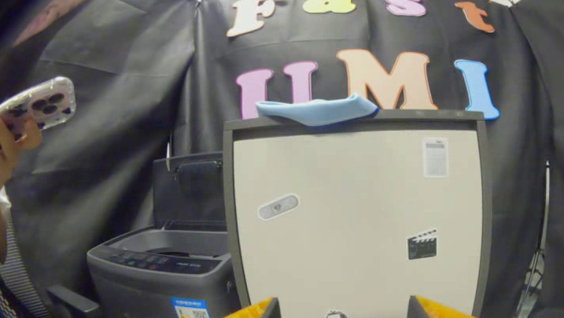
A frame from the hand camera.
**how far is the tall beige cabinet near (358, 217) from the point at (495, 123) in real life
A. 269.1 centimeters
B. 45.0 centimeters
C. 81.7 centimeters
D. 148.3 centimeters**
C

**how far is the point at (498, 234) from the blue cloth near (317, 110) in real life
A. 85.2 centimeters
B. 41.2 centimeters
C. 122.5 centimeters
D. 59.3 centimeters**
A

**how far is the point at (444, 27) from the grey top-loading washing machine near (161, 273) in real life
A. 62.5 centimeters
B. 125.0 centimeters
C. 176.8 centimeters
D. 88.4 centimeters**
B

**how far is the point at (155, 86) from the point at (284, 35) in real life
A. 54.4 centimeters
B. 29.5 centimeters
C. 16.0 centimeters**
A

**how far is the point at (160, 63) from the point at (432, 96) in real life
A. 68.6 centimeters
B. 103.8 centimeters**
B

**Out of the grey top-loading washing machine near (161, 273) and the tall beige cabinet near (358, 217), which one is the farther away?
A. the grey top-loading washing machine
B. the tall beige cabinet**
A

